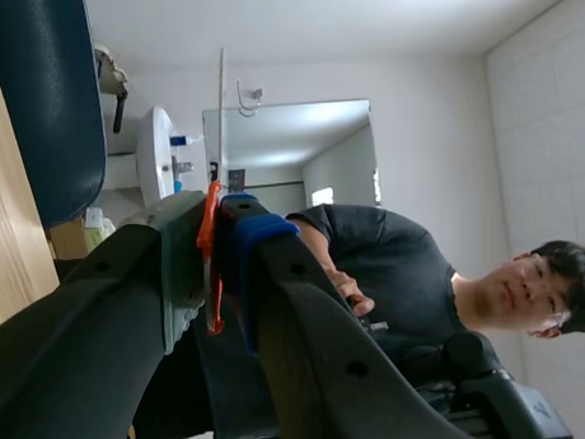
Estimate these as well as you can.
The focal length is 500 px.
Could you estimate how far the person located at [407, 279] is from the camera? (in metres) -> 1.15 m
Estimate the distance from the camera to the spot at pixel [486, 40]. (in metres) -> 2.65 m
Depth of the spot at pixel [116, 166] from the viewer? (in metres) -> 2.44 m
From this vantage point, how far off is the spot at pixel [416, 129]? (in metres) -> 2.79 m
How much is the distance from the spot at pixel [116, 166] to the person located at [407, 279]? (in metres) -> 1.76 m
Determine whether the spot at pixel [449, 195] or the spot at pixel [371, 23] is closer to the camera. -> the spot at pixel [371, 23]
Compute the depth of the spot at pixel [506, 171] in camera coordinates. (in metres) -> 2.76 m
